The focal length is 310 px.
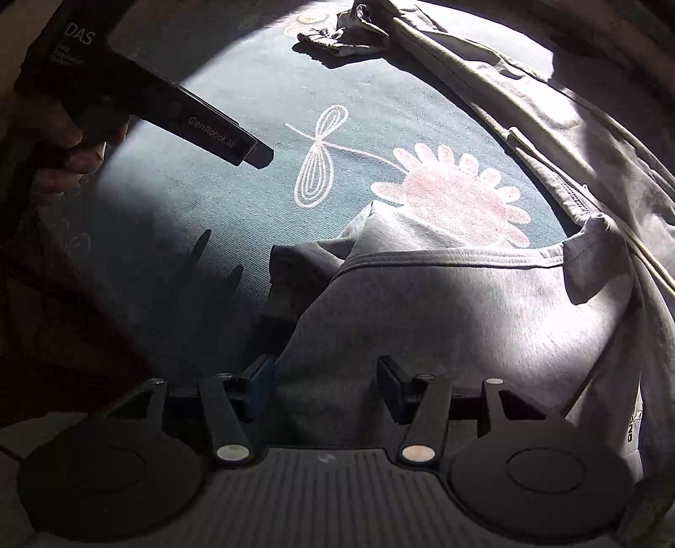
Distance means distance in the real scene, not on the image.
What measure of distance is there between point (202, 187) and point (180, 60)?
1.140 ft

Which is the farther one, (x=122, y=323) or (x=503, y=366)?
(x=122, y=323)

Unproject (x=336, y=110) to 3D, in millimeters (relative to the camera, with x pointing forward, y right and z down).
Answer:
(297, 11, -195)

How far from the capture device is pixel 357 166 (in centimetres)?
26.7

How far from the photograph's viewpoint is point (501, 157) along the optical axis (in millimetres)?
261

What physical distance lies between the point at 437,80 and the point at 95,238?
0.453 m

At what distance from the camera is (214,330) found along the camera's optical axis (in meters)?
0.235

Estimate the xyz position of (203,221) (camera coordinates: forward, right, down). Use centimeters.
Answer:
(26.8, -11.3, -6.4)

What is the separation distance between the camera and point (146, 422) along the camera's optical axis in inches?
2.40

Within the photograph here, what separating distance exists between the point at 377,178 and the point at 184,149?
22.1cm

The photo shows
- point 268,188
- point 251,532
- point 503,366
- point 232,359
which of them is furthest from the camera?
point 268,188

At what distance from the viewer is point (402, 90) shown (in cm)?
30.1

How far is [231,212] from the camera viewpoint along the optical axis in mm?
267

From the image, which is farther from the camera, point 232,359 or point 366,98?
point 366,98

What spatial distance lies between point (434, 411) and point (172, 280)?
0.247 m

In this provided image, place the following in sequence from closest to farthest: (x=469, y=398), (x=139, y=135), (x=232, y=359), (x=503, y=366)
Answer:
(x=469, y=398)
(x=503, y=366)
(x=232, y=359)
(x=139, y=135)

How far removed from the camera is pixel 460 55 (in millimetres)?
325

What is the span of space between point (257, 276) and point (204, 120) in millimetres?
134

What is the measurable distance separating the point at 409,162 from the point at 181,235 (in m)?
0.221

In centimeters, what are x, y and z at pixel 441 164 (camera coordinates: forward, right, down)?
(25.9, 10.7, -11.7)

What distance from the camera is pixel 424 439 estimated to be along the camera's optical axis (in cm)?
6.2

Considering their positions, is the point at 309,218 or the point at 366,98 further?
the point at 366,98

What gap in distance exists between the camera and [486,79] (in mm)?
272
